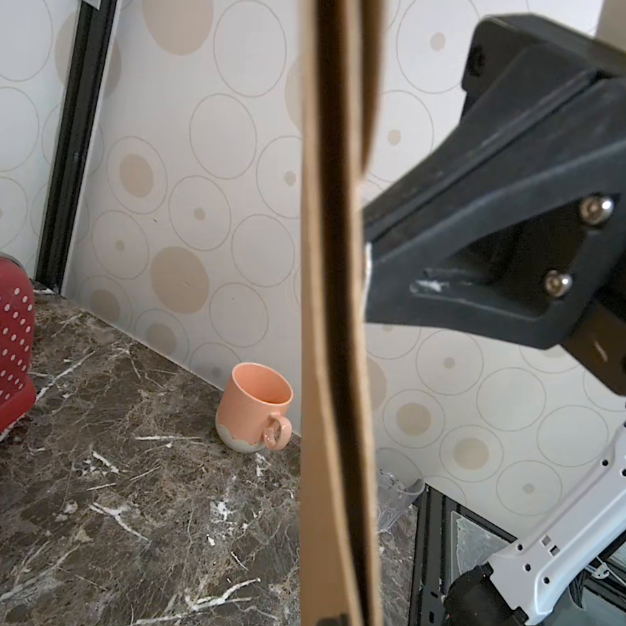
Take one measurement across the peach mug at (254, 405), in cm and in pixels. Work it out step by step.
Real span ≈ 11.8 cm
Edge pixels: (253, 452), (255, 363)
Apparent span = √((255 − 253)² + (452 − 363)²) = 89 px
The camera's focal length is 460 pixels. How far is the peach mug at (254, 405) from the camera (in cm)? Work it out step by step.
Distance from the camera = focal length × real span / apparent span = 460 × 11.8 / 89 = 61.0 cm
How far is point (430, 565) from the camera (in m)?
0.654
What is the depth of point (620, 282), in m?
0.132
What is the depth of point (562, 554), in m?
0.434
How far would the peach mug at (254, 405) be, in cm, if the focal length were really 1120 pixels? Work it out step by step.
Distance from the camera = focal length × real span / apparent span = 1120 × 11.8 / 89 = 148.5 cm
